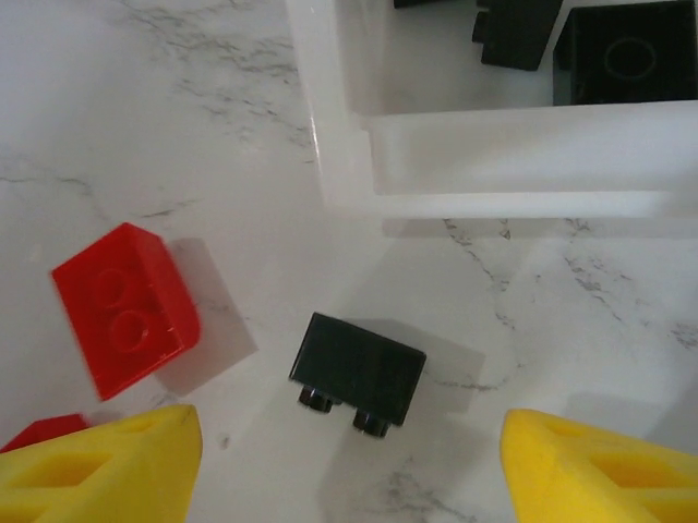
Q1. Shifting the gripper to the camera's right: is that moving closer to the marble at <164, 131>?
A: no
B: yes
A1. A

Q2. Would the centre of the photo get closer to the marble at <164, 131> if the marble at <164, 131> were nudged slightly leftward?
A: no
B: yes
A2. A

